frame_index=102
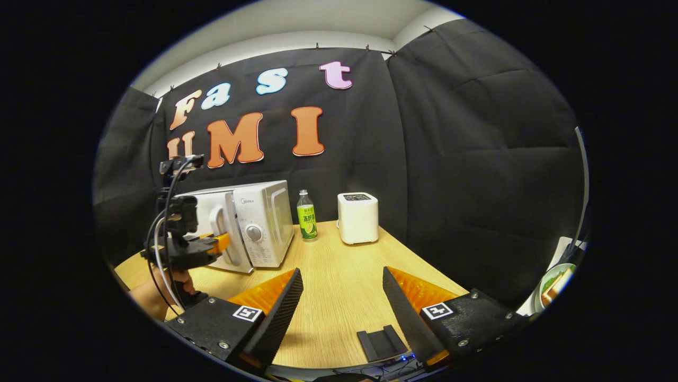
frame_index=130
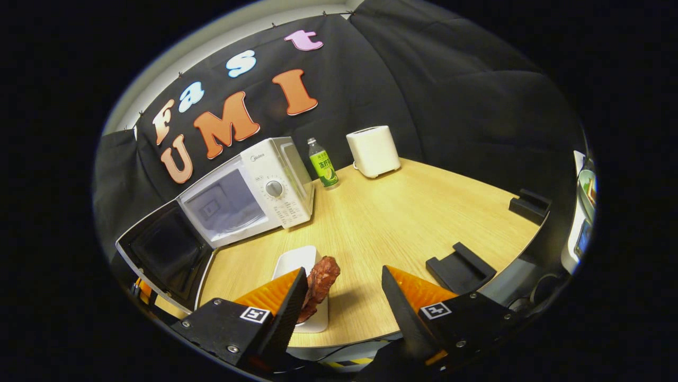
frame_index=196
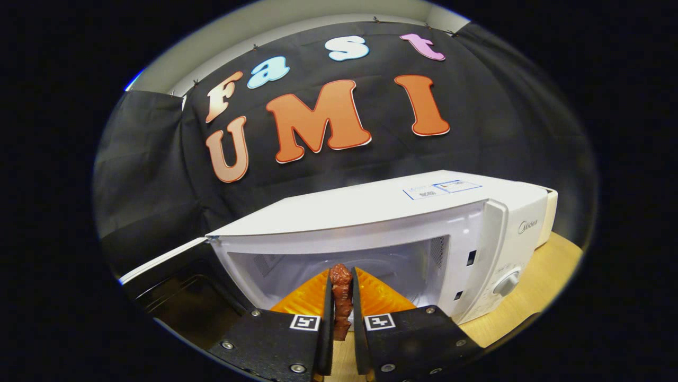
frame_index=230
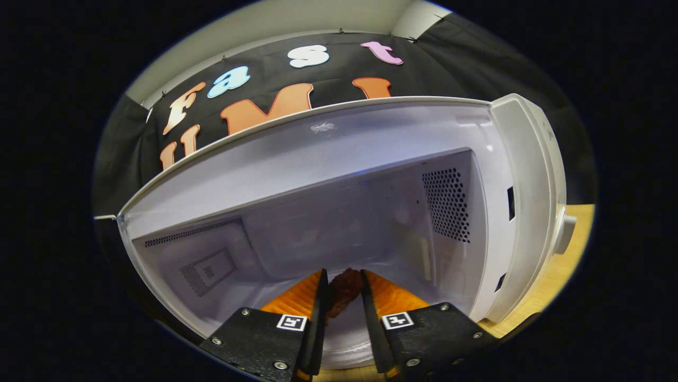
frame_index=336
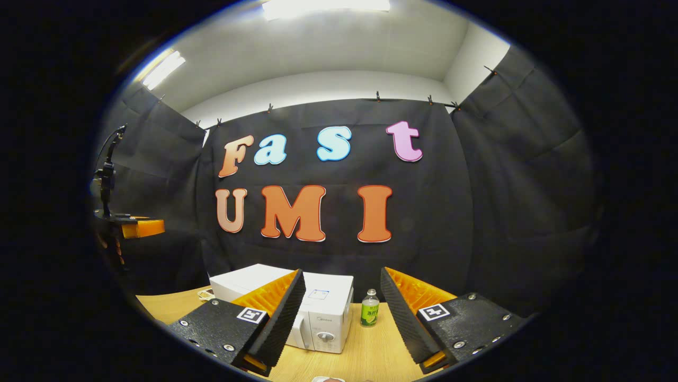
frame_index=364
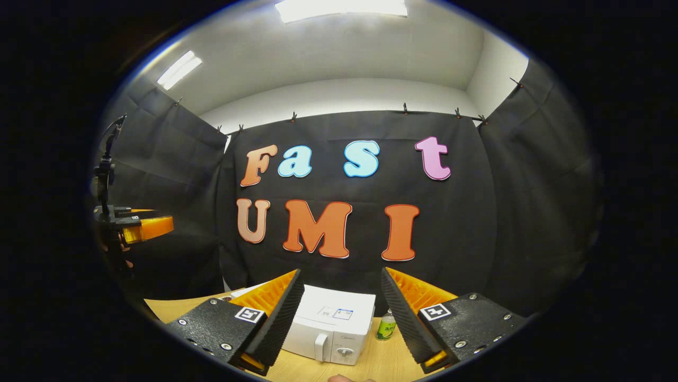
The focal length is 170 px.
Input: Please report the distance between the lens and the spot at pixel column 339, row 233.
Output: Depth: 782 mm.
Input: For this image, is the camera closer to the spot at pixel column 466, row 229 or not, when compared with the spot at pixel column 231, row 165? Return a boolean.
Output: true
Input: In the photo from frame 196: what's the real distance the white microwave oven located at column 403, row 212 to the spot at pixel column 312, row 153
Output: roughly 503 mm
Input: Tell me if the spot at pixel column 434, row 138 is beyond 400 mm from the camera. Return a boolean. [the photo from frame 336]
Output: true
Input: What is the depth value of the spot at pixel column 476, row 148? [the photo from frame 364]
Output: Looks like 718 mm.
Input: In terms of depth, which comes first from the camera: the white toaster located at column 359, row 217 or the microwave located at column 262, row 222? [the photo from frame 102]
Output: The microwave, it seems.
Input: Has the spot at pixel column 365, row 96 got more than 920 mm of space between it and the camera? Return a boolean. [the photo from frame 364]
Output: true
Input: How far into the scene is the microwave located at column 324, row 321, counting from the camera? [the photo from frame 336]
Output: Maybe 268 mm.
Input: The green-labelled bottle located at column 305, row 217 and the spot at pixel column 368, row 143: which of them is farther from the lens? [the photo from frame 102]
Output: The spot at pixel column 368, row 143, by depth.
